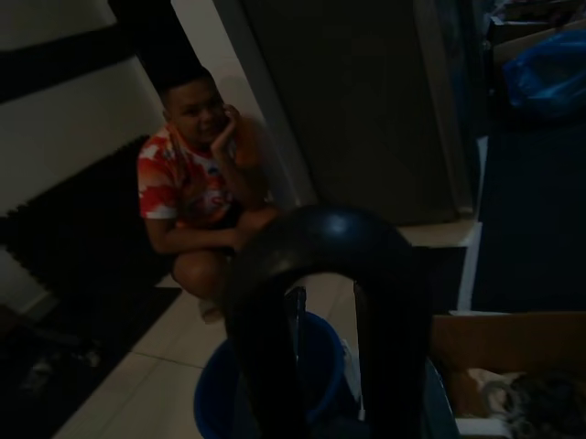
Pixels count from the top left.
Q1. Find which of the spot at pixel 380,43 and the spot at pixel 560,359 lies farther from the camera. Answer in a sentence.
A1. The spot at pixel 380,43, it's more distant.

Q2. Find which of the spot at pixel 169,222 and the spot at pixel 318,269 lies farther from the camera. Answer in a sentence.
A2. The spot at pixel 169,222, it's more distant.

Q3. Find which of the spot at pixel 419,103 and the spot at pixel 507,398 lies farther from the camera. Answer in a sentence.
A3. The spot at pixel 419,103, it's more distant.

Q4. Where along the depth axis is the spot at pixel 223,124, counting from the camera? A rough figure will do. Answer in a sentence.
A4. The camera is 1114 millimeters from the spot at pixel 223,124.

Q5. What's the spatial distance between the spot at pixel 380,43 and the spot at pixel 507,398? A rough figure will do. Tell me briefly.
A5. Around 918 millimeters.

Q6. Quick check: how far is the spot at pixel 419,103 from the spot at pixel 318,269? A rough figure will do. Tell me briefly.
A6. Approximately 1141 millimeters.

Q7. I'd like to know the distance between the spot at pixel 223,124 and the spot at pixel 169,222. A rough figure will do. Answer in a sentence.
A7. They're about 341 millimeters apart.

